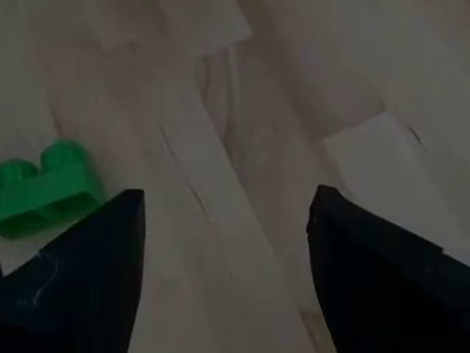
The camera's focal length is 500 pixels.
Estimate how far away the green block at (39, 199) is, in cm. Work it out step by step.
True size ≈ 4.1 cm
Opposite edges: (24, 161), (50, 227)
Size in the image = √((50 − 24)² + (227 − 161)²) = 71 px
Depth = focal length × true size / size in the image = 500 × 4.1 / 71 = 28.9 cm
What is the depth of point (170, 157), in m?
0.297
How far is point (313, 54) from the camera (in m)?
0.301
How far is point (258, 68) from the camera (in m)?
0.305
